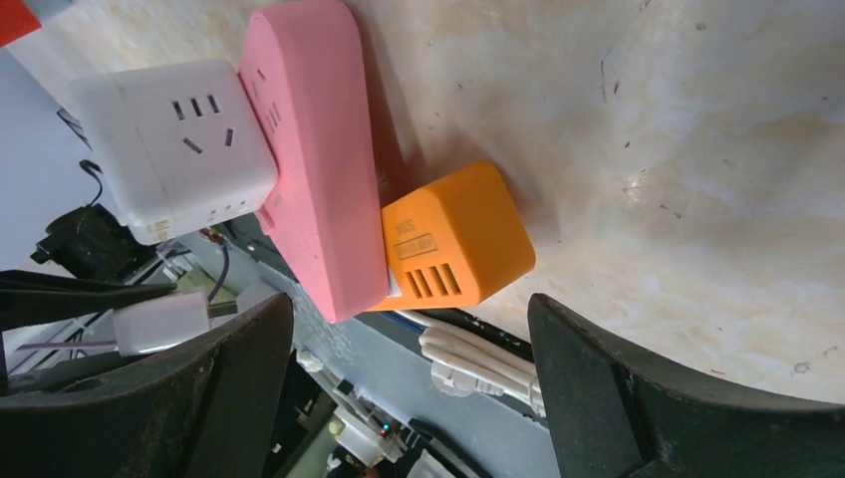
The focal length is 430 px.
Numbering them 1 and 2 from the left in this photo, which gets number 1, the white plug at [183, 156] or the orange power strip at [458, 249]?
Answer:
the white plug
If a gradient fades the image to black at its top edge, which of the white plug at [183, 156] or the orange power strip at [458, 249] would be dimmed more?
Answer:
the white plug
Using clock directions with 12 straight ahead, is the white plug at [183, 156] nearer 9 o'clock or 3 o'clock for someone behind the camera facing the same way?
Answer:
9 o'clock
